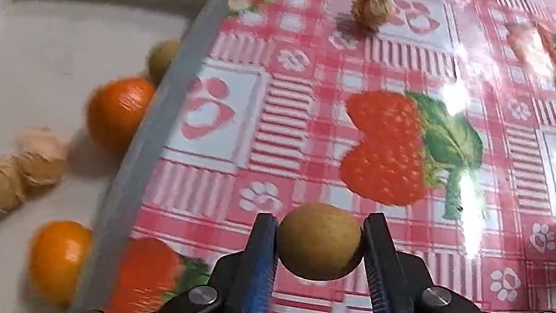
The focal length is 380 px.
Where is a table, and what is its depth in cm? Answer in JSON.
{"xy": [439, 52], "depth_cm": 25.7}
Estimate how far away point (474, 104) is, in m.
0.232
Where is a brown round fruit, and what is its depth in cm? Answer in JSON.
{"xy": [320, 241], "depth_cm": 10.4}
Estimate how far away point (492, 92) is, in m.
0.242
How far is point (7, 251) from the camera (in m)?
0.129
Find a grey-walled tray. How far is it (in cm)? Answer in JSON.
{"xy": [146, 137], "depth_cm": 15.0}
